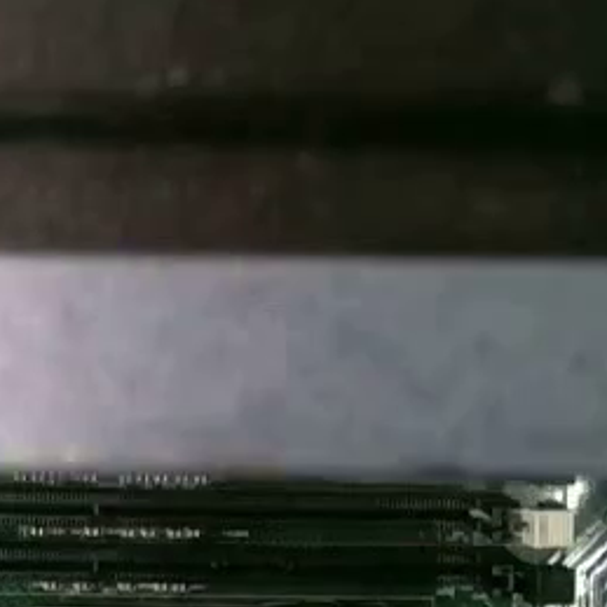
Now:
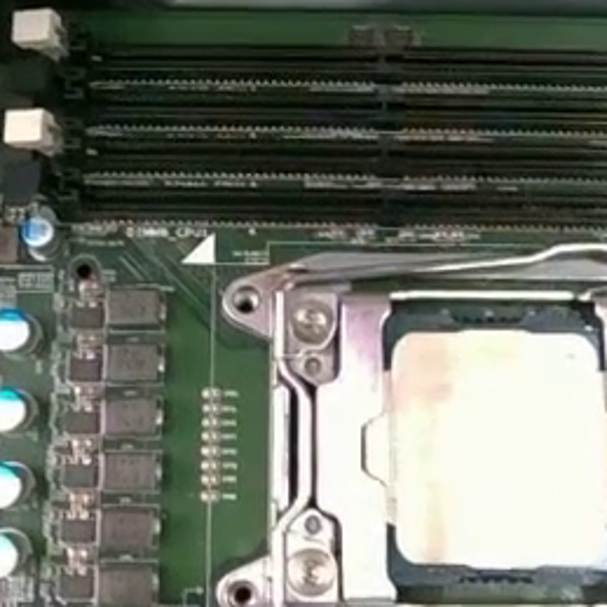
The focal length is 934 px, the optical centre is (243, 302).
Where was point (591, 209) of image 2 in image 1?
[323, 562]
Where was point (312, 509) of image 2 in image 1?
out of view
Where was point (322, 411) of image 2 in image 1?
out of view
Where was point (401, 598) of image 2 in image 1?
out of view
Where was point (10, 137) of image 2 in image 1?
out of view
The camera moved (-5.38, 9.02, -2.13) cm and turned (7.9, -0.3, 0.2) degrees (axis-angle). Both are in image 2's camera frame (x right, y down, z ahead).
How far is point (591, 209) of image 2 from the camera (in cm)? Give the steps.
In image 1: (323, 562)
Lens distortion: small
With the camera's turn undone = (323, 562) rotated by (-7.9, 0.3, -0.2) degrees = (333, 707)
Disparity in y = 707 − 209 = 498 px
Pixels from centre = 707 − 302 = 405 px
Depth = (focal length × move down − pixels from centre × move ahead) ÷ disparity = (934 × 9.02 − 405 × (-2.13)) ÷ 498 = (8424.68 − (-862.65)) ÷ 498 = 9287.33 ÷ 498 = 18.6 cm
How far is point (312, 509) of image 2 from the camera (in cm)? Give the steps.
In image 1: out of view, so can't triangulate
Estimated depth ≈ 17.3 cm
